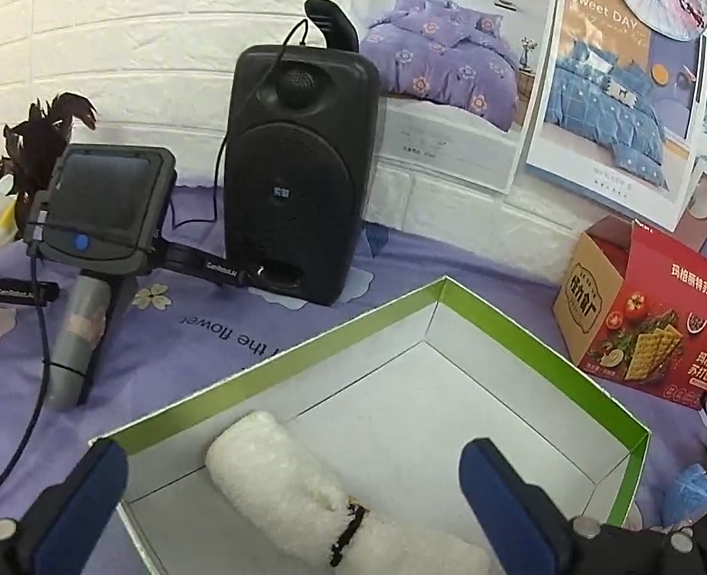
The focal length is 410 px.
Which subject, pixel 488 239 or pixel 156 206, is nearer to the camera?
pixel 156 206

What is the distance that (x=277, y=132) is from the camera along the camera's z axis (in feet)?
1.018

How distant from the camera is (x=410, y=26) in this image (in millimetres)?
366

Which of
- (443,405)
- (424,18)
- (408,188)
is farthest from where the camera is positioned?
(408,188)

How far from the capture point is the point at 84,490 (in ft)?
0.222

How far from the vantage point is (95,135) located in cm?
48.2

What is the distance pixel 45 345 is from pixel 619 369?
53.5 cm

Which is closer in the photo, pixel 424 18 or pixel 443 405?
pixel 443 405

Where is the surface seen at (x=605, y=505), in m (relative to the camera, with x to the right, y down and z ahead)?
(0.186, 0.142, 0.214)

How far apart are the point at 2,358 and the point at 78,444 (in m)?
0.122

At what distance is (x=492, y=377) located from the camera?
32.4 cm

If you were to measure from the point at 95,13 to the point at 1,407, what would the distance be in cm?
52.2

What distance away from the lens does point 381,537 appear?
0.177 m

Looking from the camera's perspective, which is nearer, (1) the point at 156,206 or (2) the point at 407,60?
(1) the point at 156,206

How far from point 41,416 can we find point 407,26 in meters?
0.488

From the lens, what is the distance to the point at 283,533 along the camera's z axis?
17.2 centimetres

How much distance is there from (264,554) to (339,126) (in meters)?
0.302

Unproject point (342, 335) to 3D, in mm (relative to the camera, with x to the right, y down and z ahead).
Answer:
(-7, 30, 258)

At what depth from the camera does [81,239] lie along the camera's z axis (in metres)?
0.226

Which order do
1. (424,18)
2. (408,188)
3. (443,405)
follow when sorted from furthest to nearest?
(408,188)
(424,18)
(443,405)

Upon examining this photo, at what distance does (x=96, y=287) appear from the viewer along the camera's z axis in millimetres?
242

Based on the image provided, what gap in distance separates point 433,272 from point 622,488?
32.1 centimetres

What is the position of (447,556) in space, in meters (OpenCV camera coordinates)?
(0.054, 0.134, 0.171)
